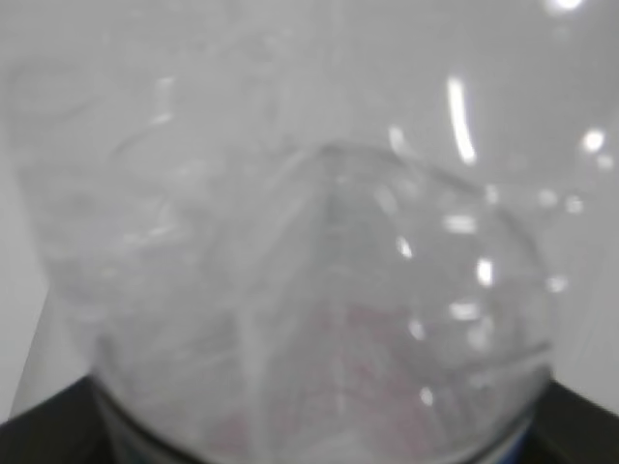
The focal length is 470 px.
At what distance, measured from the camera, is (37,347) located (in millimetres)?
398

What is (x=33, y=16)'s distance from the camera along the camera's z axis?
39.3cm

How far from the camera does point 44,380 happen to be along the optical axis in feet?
1.284

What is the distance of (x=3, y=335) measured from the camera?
1.272 feet

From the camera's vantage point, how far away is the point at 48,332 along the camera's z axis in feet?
1.324

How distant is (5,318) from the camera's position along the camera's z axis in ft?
1.283

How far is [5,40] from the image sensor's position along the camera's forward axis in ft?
1.266

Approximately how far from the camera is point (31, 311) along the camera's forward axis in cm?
39.1

